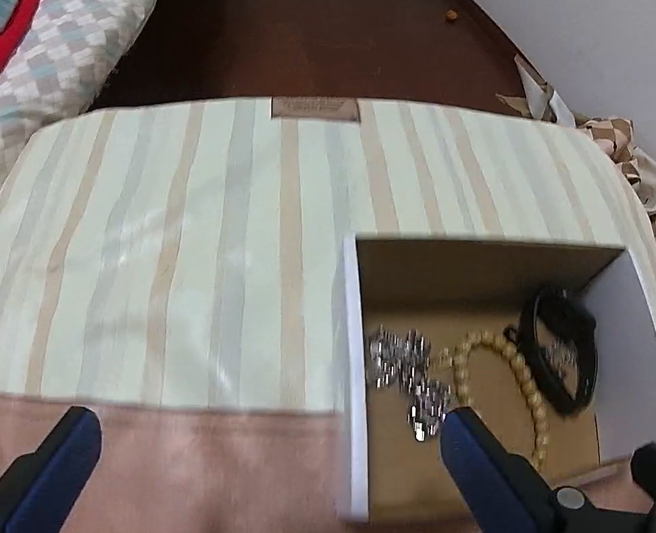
Of the point at column 219, row 247 and the point at column 513, row 98, the camera is farther from the point at column 513, row 98.
Comparing the point at column 192, row 336 and the point at column 159, row 506, the smaller distance from the camera belongs to the point at column 159, row 506.
Measured from the camera, the farther of the point at column 547, row 171 and the point at column 529, row 287 is the point at column 547, row 171.
Going straight from the point at column 219, row 247 to the point at column 529, row 287 covers 19 cm.
Measured in 3D, the distance from the point at column 159, row 506 to the point at column 547, row 171 is 38 cm.
The z-distance from the camera to the point at column 307, row 453 is 20 cm.
The estimated distance from the point at column 307, row 453 to the point at column 513, row 98 is 92 cm.
